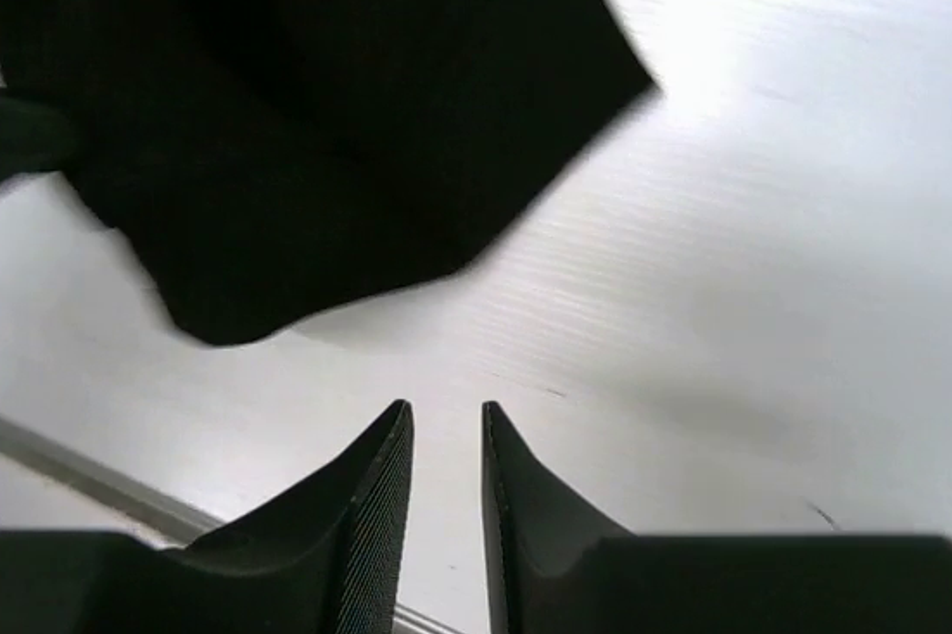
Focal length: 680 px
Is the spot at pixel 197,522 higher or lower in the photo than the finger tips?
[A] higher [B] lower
B
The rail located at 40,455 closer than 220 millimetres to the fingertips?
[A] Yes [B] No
B
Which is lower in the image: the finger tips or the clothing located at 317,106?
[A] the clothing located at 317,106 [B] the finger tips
B
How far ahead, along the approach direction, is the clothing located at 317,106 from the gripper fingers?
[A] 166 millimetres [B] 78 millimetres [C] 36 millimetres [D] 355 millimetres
A
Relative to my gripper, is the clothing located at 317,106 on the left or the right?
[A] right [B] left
B
